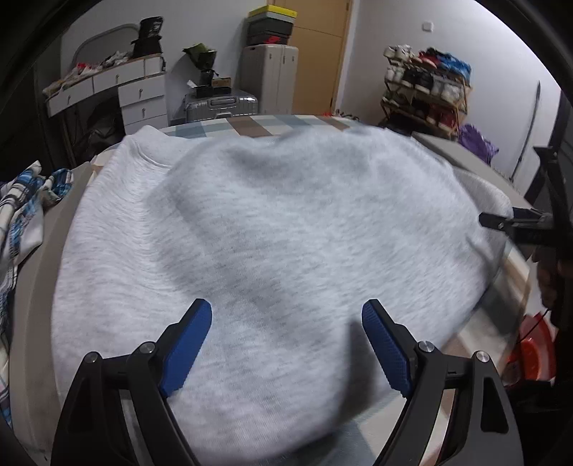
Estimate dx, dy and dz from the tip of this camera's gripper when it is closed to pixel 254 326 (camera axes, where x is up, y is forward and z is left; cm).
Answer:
(-1.1, -1.3, 1.9)

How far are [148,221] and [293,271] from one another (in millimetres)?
126

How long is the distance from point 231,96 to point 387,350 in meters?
1.514

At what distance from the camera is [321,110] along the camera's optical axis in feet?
6.913

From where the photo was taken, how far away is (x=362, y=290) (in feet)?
0.476

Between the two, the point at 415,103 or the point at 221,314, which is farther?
the point at 415,103

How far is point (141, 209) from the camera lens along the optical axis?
162 mm

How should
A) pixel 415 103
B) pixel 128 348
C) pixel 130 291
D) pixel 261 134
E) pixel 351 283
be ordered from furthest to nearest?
pixel 415 103, pixel 261 134, pixel 351 283, pixel 130 291, pixel 128 348

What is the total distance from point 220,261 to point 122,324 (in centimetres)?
7.4

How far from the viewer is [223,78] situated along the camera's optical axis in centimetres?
132.7

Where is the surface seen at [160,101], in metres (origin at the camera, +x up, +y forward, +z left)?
(0.984, 1.082, 0.873)

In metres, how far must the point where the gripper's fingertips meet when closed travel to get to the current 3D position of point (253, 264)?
0.032

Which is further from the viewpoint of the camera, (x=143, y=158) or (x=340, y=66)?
(x=340, y=66)

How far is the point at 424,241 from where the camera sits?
19.3 cm

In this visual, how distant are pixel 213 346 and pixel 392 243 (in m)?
0.163

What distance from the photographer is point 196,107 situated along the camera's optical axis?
107.5 cm

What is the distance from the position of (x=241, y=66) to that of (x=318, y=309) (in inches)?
82.05

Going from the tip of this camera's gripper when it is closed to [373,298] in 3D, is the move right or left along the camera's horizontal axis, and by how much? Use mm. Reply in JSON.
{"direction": "right", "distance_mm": 60}

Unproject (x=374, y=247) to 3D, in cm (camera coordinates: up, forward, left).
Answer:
(-0.1, 17.5, -7.3)

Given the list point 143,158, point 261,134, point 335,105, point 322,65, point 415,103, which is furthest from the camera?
point 335,105

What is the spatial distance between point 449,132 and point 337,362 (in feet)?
5.163

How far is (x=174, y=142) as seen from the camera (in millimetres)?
223

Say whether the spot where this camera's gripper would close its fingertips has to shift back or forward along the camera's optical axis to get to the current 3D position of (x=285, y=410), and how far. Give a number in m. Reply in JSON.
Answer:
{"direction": "back", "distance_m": 0.043}

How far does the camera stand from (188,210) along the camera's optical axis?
15.6cm

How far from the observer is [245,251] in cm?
13.8

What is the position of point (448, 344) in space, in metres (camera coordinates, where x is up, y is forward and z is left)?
(-0.086, 0.141, -0.141)
